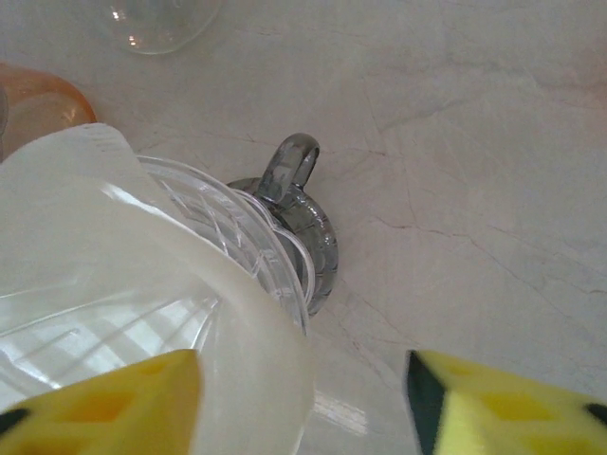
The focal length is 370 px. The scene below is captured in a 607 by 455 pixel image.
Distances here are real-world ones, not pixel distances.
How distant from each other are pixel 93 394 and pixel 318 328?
213 mm

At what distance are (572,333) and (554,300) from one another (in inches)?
0.99

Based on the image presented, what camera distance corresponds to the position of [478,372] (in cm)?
7.6

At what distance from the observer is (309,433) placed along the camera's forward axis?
10.71 inches

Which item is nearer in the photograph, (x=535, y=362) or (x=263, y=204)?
(x=263, y=204)

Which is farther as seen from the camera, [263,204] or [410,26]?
[410,26]

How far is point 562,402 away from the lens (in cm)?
6.4

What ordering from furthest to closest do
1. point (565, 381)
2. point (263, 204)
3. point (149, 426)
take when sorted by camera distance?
point (565, 381) → point (263, 204) → point (149, 426)

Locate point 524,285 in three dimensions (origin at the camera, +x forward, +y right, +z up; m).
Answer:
(0.258, 0.158, -0.040)

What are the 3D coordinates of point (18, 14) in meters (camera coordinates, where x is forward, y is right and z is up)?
(0.295, -0.223, 0.171)

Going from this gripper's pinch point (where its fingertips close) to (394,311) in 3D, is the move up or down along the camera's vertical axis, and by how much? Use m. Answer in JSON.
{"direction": "down", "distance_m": 0.024}

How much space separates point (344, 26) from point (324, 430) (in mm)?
296

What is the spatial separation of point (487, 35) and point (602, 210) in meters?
0.145

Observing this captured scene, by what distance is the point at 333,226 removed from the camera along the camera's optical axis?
0.888 ft

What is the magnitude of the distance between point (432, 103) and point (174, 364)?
251 millimetres

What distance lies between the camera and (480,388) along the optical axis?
0.228ft

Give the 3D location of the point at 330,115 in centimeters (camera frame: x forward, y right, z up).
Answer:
(27.1, 2.3, 8.3)

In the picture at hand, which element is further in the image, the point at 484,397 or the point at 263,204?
the point at 263,204

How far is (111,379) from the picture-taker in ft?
0.241

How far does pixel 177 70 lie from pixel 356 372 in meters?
0.262

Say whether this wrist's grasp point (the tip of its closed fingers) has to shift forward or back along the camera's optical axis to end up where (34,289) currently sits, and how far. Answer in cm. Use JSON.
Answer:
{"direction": "forward", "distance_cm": 2.5}

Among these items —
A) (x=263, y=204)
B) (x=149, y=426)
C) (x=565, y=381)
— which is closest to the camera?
(x=149, y=426)

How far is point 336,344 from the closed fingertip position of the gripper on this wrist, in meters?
0.186

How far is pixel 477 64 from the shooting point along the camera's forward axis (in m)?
0.261

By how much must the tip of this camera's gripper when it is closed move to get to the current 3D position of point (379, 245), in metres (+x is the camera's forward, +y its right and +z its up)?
(0.175, 0.056, 0.023)

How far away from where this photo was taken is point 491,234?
260 mm

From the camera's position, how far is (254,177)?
10.88 inches
